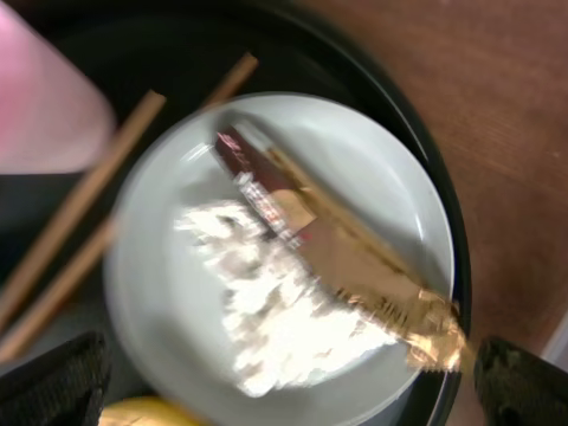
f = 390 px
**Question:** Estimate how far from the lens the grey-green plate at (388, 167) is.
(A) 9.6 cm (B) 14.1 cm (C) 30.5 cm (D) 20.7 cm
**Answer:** (D)

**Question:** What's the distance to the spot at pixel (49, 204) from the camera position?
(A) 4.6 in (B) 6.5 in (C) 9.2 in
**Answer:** (C)

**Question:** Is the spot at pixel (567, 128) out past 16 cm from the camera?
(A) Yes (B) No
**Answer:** (A)

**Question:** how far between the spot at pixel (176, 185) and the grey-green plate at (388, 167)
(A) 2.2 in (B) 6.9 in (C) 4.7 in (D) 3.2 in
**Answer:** (C)

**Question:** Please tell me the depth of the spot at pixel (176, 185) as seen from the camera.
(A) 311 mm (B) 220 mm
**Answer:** (B)

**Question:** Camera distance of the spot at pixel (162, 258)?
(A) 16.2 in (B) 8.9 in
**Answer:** (B)

